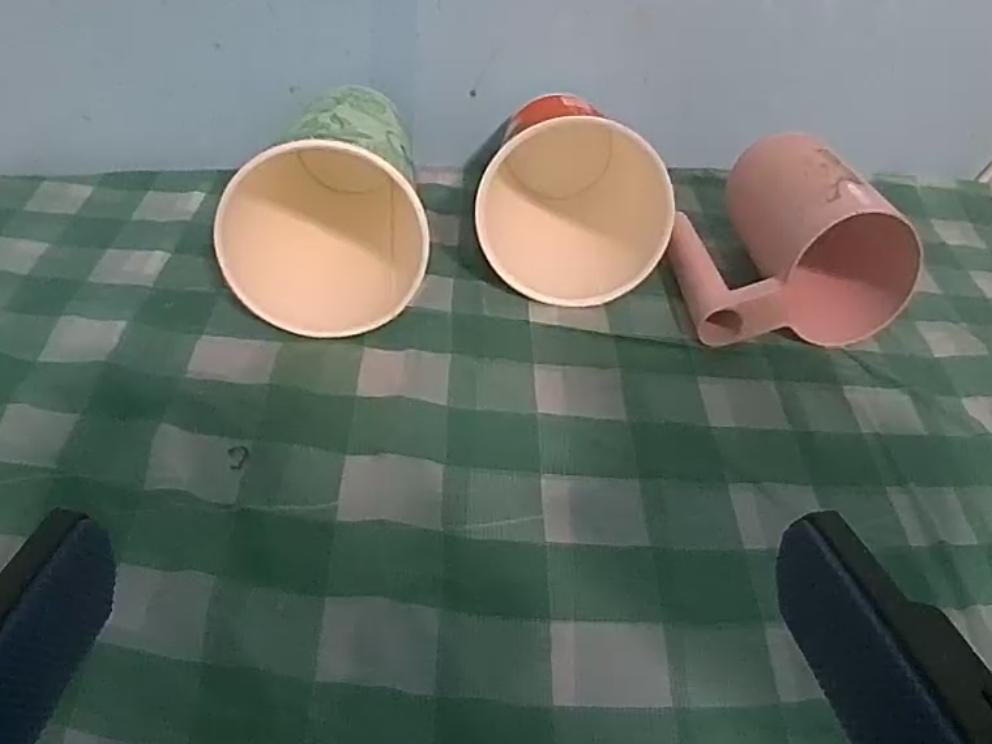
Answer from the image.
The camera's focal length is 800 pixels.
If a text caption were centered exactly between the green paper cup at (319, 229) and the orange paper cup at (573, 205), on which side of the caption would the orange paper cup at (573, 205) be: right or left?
Right.

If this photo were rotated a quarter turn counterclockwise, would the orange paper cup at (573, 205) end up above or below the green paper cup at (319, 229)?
Above.

